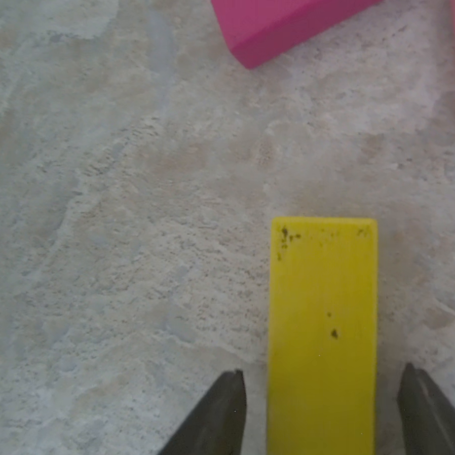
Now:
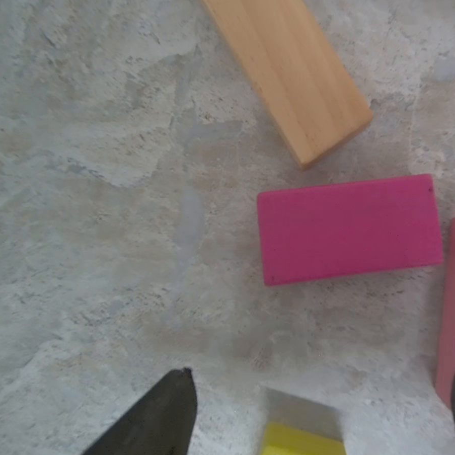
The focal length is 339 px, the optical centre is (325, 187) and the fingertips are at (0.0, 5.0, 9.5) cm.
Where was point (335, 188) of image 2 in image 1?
out of view
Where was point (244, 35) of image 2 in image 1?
out of view
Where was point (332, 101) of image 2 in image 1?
out of view
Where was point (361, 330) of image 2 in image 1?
[365, 88]
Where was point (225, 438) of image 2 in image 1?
[247, 246]
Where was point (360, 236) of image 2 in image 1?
out of view
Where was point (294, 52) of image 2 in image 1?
out of view
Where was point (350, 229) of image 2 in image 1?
out of view
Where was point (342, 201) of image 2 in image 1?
out of view
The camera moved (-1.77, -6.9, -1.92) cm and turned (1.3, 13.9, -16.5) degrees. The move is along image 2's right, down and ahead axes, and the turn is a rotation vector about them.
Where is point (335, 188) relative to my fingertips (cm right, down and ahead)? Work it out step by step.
Match in image 1: out of view, so can't triangulate
Estimated depth ≈ 10.7 cm
Right of the camera = (x - centre x) * depth / focal length = (335 - 325) * 10.7 / 339 = 0.3 cm
Down from the camera = (y - centre y) * depth / focal length = (188 - 187) * 10.7 / 339 = 0.0 cm
From the fingertips = (right, down, depth) - fingertips = (0.3, 0.0, 10.7) - (0.0, 5.0, 9.5) = (0.3, -5.0, 1.2) cm
Between the fingers? no
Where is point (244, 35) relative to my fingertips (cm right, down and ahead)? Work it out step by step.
Match in image 1: out of view, so can't triangulate
Estimated depth ≈ 10.9 cm
Right of the camera ≈ -2.6 cm
Down from the camera ≈ -4.6 cm
From the fingertips = (right, down, depth) - fingertips = (-2.6, -4.6, 10.9) - (0.0, 5.0, 9.5) = (-2.6, -9.6, 1.4) cm
Between the fingers? no
